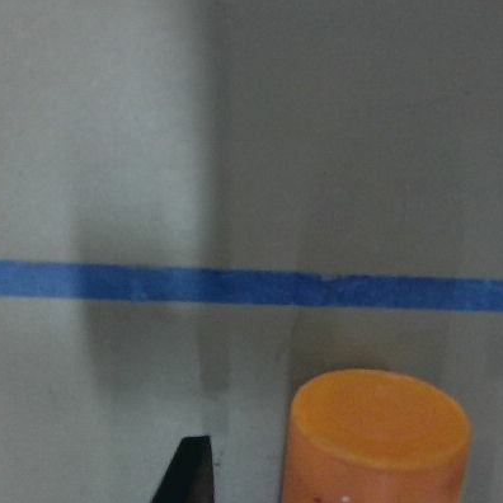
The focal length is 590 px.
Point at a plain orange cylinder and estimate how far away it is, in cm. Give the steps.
Position in the image: (377, 447)
Edges: (286, 453), (464, 471)
Span in pixels = sqrt((464 - 286)^2 + (471 - 453)^2) = 179 px
Actual span ≈ 4.3 cm
Distance from the camera = focal length * actual span / span in pixels = 590 * 4.3 / 179 = 14.2 cm
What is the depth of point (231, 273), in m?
0.16
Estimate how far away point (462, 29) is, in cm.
15.1
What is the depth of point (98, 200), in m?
0.15
